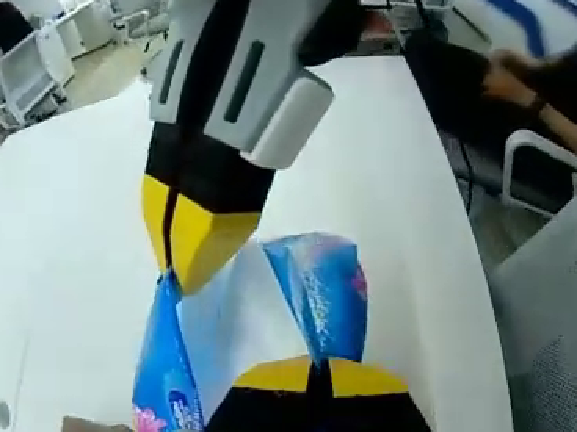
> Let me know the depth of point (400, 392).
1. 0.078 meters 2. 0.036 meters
1.
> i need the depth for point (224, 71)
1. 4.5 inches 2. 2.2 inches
1.
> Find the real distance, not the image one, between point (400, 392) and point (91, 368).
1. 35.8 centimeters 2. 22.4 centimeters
1.
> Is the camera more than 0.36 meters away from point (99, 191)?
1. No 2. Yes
2.
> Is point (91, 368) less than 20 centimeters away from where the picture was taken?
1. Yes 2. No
2.
